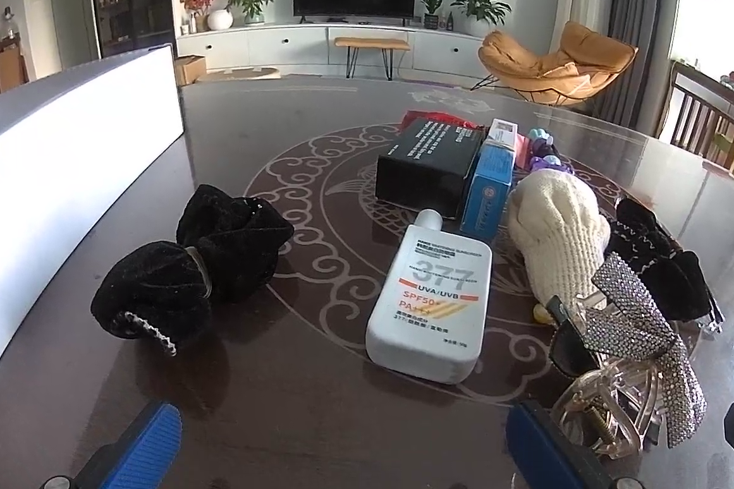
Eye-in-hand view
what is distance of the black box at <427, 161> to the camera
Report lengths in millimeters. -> The depth is 231mm.
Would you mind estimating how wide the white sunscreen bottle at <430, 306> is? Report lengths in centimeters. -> 4.7cm
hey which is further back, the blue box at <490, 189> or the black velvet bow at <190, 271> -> I'd go with the blue box.
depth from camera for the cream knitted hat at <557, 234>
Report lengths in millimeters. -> I'd estimate 185mm.
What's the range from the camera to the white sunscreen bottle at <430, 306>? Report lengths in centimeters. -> Roughly 16.1cm.
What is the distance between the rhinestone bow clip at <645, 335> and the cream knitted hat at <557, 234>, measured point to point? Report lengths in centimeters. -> Approximately 9.0cm.
